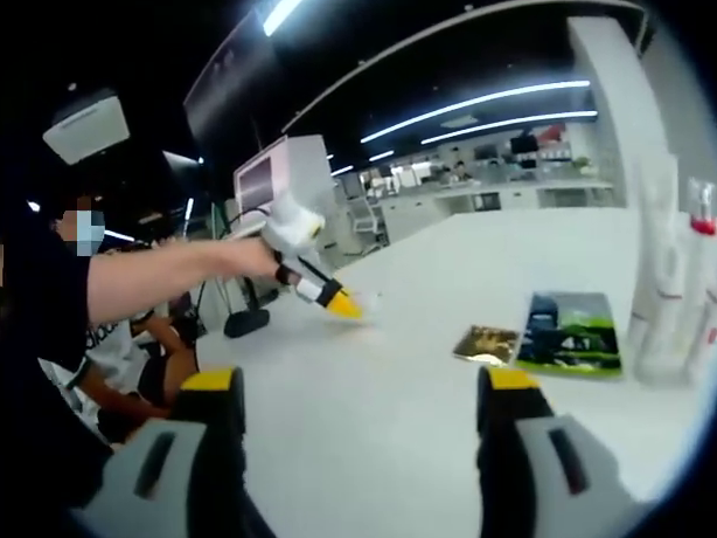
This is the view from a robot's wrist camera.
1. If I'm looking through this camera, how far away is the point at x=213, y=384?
3.3 in
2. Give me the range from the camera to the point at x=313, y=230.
12.9 in
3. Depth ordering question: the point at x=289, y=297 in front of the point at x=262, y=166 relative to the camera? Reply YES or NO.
YES
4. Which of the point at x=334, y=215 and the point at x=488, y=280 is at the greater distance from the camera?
the point at x=334, y=215
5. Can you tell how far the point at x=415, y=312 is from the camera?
13.7 in
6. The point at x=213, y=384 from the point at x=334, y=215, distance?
155.9 in
